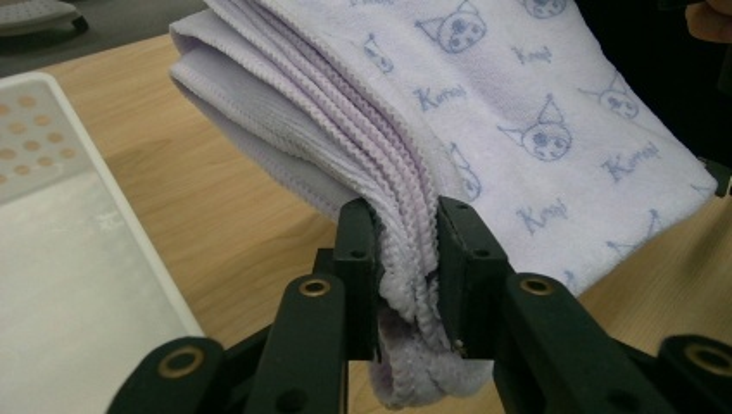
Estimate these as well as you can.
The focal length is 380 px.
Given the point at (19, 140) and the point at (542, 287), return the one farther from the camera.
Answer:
the point at (19, 140)
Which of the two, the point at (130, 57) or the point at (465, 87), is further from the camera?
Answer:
the point at (130, 57)
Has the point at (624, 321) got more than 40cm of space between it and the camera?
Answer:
nope
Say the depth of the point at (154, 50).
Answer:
42.9cm
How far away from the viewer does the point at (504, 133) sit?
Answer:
14.9cm
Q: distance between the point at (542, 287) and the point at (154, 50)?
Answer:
49.4cm
